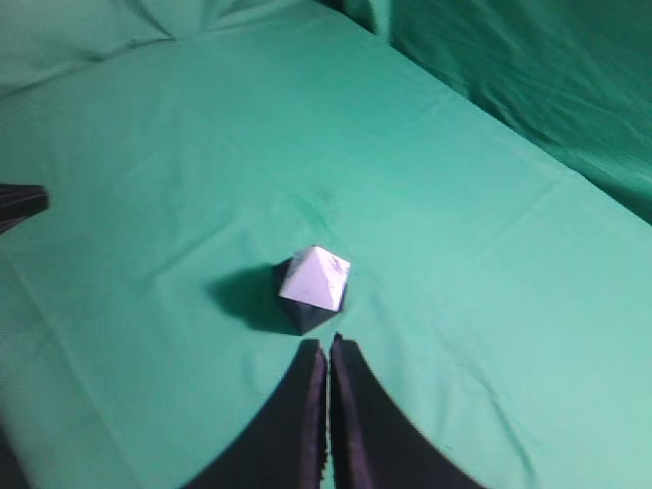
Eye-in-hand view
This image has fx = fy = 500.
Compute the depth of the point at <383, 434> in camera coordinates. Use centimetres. 7.7
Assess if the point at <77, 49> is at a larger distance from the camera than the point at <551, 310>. Yep
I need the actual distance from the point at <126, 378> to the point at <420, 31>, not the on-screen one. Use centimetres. 70.1
